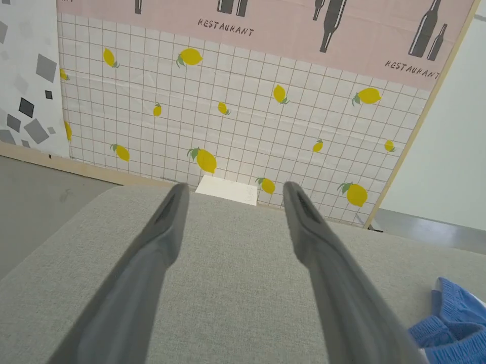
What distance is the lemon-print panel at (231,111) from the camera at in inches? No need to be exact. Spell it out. Thirty-four inches
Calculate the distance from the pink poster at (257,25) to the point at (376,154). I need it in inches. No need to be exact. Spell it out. Twenty-three inches
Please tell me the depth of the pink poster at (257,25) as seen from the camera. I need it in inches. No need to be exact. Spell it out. Twenty-nine inches
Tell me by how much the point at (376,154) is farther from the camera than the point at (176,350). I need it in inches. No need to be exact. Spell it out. Twenty-six inches
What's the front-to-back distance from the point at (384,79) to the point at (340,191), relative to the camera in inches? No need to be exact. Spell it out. Seven inches
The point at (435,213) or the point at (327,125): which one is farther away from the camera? The point at (435,213)
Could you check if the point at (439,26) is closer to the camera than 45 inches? Yes
